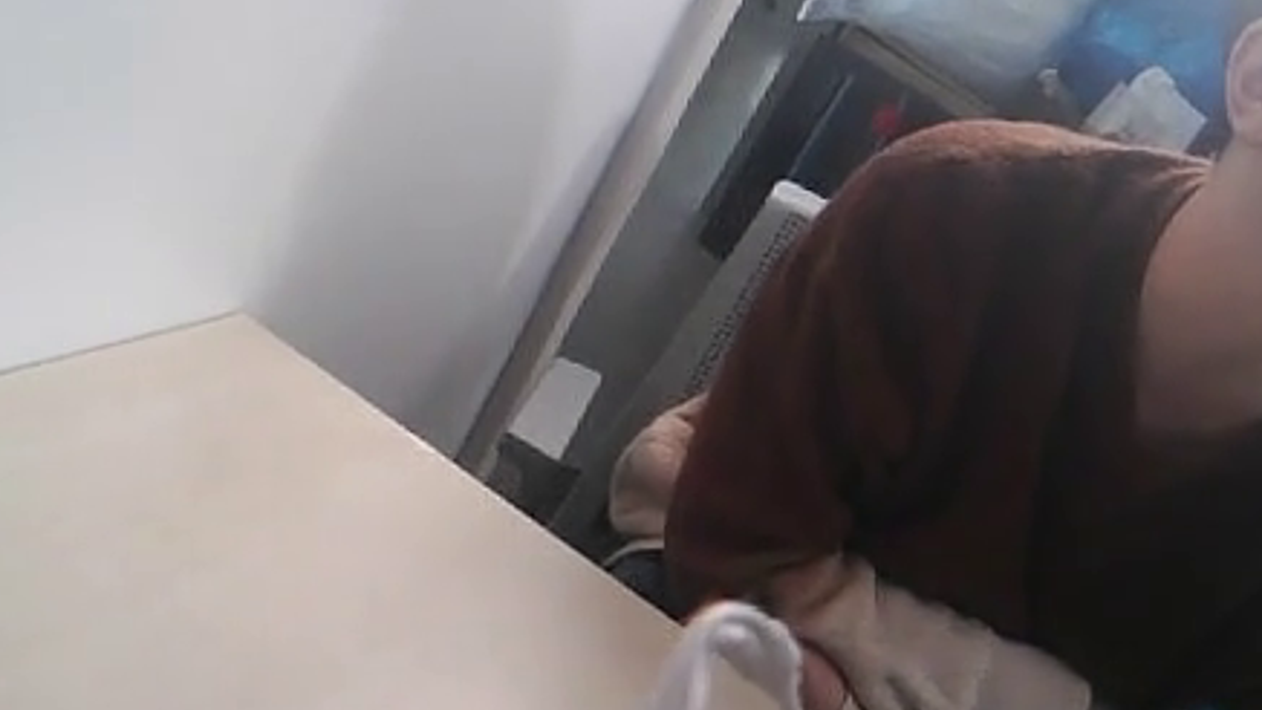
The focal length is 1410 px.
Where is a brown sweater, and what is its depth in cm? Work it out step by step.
Position in the image: (1075, 431)
Edges: (1022, 641), (1157, 157)
Apparent span = sqrt((1157 - 1022)^2 + (641 - 157)^2) = 502 px
True span ≈ 28.6 cm
Distance from the camera = focal length * true span / apparent span = 1410 * 28.6 / 502 = 80.3 cm
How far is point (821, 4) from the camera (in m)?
3.164
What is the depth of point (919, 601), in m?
0.884
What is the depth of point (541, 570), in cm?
83.6
